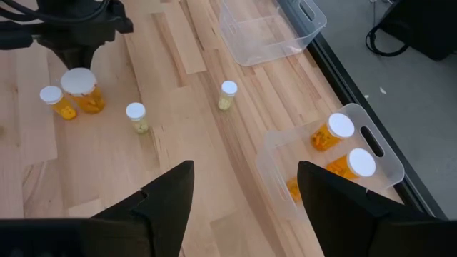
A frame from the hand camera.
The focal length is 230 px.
Of the bottle at [51, 95] or the white cap at [360, 160], which one would someone be wrong to call the one on the left in this photo? The white cap.
Which vertical rule-of-thirds line is the white cap at [360, 160] nearer to: right or left? Right.
With a dark bar growing down from the image's top, would the white cap at [360, 160] stay uncovered longer than the bottle at [51, 95]? Yes.
Suppose the photo is turned upside down. Does the bottle at [51, 95] end up nearer the top than the white cap at [360, 160]? No.
